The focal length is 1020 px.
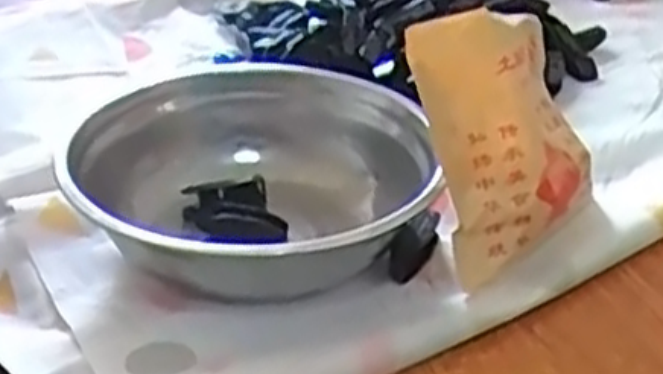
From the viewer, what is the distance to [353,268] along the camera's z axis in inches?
20.15

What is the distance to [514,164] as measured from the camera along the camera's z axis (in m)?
0.53

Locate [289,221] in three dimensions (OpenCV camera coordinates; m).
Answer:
(-0.024, 0.020, 0.581)

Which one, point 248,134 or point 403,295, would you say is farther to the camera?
point 248,134

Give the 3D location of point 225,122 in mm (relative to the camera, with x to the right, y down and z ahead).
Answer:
(-64, -39, 621)

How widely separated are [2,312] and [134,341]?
0.284 feet

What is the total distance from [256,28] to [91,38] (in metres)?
0.12

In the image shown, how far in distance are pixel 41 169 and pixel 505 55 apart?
0.28 meters

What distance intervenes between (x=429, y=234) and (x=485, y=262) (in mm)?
41

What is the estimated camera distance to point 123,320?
498 millimetres

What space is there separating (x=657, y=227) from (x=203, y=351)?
0.899 ft

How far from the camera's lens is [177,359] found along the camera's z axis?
1.535ft

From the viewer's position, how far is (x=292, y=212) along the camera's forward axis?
1.916ft

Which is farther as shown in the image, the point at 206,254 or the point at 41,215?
the point at 41,215

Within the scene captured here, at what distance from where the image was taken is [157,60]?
0.74 m

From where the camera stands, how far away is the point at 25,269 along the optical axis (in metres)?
0.54

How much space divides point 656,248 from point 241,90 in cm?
26.3

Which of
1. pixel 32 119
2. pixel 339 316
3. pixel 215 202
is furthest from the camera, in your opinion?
pixel 32 119

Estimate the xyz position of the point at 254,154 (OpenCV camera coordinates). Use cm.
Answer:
(-4.7, -2.0, 61.9)

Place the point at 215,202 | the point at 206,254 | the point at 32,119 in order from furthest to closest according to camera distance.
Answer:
1. the point at 32,119
2. the point at 215,202
3. the point at 206,254

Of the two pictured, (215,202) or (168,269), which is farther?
(215,202)

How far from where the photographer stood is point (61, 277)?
534 millimetres

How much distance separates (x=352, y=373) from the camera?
0.47 meters
